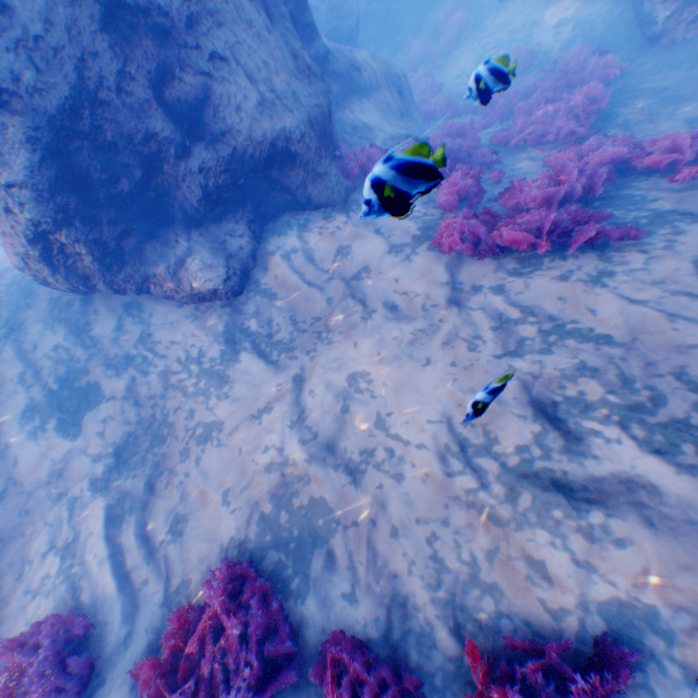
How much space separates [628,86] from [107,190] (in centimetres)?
1233

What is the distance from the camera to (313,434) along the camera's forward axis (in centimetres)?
477

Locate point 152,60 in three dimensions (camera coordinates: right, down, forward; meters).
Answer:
(-3.22, -4.72, 5.71)

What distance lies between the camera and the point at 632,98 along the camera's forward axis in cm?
852

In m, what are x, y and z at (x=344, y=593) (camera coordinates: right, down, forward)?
(-0.05, 2.49, 3.55)

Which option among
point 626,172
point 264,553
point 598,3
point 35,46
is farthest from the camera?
point 598,3

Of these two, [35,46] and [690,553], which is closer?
[690,553]

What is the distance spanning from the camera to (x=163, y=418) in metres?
6.13

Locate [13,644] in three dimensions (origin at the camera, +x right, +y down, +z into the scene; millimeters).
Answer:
(-4001, 3520, 4164)

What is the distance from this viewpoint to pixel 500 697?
256 cm

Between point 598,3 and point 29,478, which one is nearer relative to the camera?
point 29,478

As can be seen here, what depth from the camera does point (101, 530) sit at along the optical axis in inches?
207

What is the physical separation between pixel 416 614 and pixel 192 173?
24.3 feet

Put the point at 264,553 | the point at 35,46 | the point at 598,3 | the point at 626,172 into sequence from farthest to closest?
the point at 598,3 → the point at 626,172 → the point at 35,46 → the point at 264,553

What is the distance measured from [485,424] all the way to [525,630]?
182 cm

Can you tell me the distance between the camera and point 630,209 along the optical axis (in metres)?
5.51

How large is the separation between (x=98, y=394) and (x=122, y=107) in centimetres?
501

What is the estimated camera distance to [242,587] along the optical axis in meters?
3.97

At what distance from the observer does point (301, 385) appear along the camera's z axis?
5.36 m

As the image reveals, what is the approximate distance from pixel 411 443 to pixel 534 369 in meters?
1.70

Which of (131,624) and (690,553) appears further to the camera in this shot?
(131,624)

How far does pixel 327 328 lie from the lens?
19.2 feet

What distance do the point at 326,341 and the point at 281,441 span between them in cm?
171
